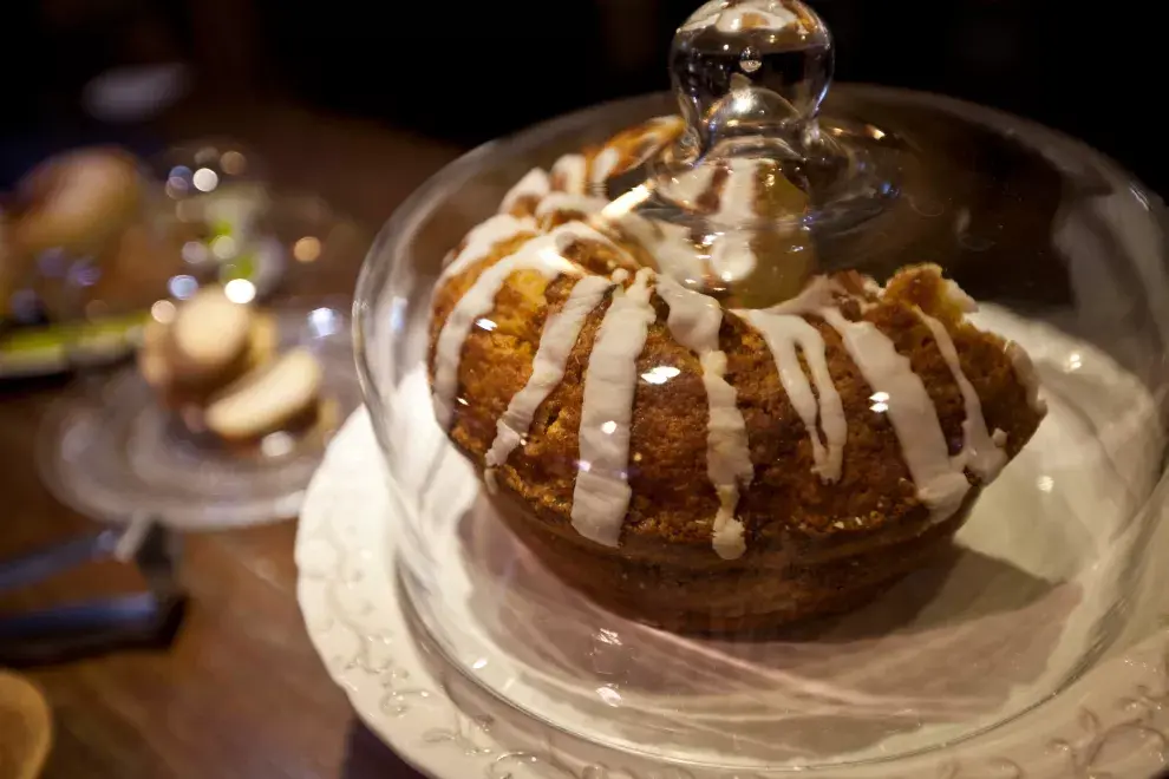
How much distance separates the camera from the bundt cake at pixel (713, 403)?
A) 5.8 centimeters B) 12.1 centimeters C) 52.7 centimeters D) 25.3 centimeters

C

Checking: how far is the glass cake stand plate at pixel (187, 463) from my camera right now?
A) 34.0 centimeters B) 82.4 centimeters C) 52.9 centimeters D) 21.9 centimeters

B

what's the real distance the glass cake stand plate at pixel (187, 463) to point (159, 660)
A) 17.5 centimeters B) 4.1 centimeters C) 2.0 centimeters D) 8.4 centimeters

A

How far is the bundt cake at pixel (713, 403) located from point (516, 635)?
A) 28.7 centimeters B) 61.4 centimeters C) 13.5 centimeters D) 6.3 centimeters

C

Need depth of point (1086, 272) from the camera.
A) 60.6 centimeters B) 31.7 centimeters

A

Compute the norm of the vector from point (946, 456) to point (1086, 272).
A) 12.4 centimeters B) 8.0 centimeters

A

